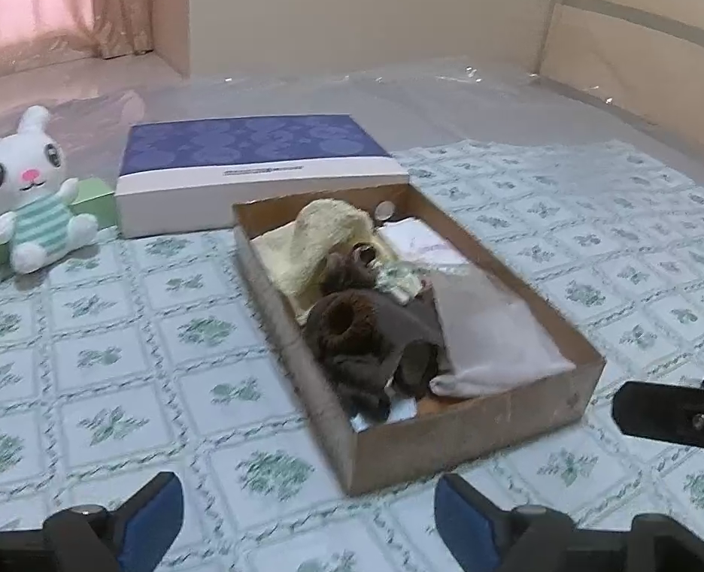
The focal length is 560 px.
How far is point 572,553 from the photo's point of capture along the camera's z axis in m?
0.083

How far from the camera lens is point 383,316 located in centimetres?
42.8

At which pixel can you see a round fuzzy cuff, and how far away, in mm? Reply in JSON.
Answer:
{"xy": [352, 325], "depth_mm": 419}

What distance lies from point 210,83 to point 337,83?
311 millimetres

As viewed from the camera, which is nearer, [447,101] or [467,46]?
[447,101]

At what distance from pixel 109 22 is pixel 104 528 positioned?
2.119 metres

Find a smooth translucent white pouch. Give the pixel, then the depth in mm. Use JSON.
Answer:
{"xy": [491, 340], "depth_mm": 420}

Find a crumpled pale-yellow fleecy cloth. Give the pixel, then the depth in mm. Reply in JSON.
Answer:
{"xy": [318, 235], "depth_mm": 503}

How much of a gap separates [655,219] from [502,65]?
114.1 centimetres

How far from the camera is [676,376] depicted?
491mm

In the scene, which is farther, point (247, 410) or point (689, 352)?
point (689, 352)

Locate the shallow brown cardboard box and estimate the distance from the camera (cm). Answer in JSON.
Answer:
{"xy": [476, 431], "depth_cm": 37.3}

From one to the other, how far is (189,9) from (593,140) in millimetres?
1034

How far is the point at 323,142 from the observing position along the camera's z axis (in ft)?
2.525

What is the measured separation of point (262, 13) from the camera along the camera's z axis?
1.369m

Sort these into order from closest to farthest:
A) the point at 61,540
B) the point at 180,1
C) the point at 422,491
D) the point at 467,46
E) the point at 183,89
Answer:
1. the point at 61,540
2. the point at 422,491
3. the point at 183,89
4. the point at 180,1
5. the point at 467,46

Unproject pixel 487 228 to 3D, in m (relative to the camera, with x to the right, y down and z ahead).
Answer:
(0.175, -0.077, 0.710)

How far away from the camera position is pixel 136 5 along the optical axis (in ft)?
5.739

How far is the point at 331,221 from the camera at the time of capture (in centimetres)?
50.5

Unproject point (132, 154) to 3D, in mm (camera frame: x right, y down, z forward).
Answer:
(-290, -182, 701)

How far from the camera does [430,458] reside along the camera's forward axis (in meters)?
0.369
